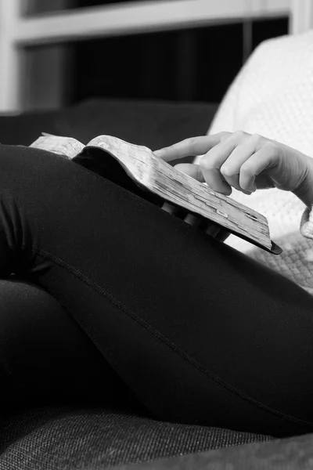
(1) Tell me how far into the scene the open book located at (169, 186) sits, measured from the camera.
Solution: 0.967 m
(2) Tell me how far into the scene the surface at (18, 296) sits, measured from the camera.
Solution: 0.972 m
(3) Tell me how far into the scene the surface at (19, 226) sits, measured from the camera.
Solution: 0.978 m
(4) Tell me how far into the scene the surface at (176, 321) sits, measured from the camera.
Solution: 0.983 m
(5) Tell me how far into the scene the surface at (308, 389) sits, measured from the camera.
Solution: 1.014 m
